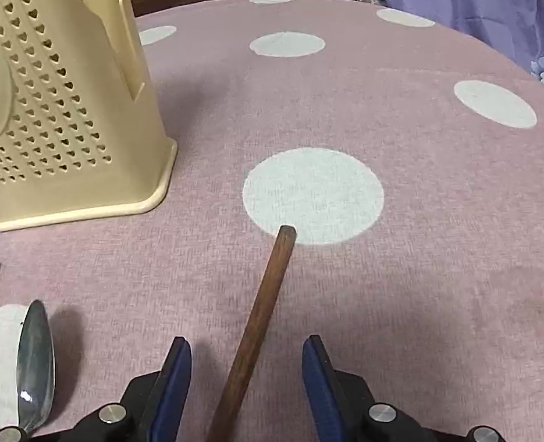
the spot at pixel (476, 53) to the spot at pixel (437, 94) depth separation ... 56 mm
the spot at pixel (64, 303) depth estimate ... 150 mm
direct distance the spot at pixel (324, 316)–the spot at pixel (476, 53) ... 326 mm
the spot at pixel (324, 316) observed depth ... 136 mm
